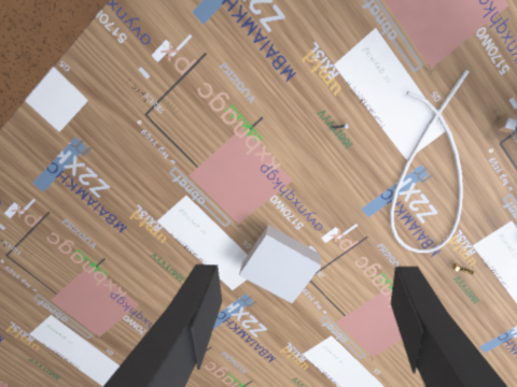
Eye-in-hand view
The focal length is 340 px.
How far is the bolt located at (512,123) beyond where the jaws currently end, along the gripper axis? Report lengths in centimetres.
28.7 cm more.
To aim straight at the bolt located at (512,123), how far up or down in the gripper frame should the gripper travel? Report lengths in centimetres.
Moving 0.1 cm up aligns it.
How far across, left or right, is the bolt located at (459,268) from the jaws? Report lengths in centimetres.
Just about 21.0 cm to the right.
Which side of the fingers is the bolt located at (512,123) on, and how far over? Report lengths in centimetres.
It's 23.2 cm to the right.
How far do the arm's fingertips sit from the box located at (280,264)? Report lengths in centimetres.
approx 32.2 cm
State whether pixel (213,223) appears left or right of the gripper.
Left!
